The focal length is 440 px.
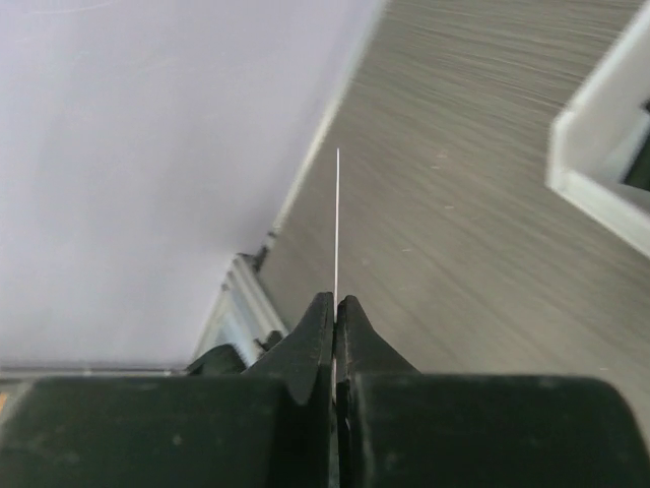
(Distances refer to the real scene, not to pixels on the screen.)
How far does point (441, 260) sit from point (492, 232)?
6.6 centimetres

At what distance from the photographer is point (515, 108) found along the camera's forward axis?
0.434 m

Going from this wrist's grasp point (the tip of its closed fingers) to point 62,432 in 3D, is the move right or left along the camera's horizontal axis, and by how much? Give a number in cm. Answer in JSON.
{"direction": "left", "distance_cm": 2.2}

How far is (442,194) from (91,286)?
0.606 metres

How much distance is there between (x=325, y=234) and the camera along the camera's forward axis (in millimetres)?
650

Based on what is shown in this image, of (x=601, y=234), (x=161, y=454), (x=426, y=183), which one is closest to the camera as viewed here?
(x=161, y=454)

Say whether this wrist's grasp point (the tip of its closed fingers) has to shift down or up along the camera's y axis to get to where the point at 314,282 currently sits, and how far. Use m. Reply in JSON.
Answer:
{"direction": "down", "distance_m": 0.036}

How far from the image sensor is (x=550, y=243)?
0.382 m

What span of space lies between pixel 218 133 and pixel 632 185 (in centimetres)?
58.9

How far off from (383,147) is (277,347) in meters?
0.515

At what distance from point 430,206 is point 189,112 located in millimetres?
410

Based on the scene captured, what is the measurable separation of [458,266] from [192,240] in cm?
51.5

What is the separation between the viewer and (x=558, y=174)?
0.342m

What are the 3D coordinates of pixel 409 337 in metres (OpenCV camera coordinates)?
(0.096, 0.104, 0.489)

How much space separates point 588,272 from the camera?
0.352 m

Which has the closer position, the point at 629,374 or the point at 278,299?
the point at 629,374

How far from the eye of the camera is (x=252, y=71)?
69.8 centimetres

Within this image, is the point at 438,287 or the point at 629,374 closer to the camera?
the point at 629,374

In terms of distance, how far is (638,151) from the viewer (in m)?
0.310

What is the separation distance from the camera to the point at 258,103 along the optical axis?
728 mm

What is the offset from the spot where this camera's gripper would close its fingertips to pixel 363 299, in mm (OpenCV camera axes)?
(46, 51, 412)

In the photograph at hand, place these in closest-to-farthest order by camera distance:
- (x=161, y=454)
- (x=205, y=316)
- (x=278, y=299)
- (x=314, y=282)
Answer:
(x=161, y=454) → (x=314, y=282) → (x=278, y=299) → (x=205, y=316)

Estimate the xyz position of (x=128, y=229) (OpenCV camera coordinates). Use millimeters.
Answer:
(-323, -24, 738)

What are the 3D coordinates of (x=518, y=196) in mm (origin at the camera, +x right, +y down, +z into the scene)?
(186, -45, 414)

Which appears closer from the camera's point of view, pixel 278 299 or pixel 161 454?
pixel 161 454

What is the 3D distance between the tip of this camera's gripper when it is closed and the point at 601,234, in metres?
0.302

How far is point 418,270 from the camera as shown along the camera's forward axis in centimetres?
49.6
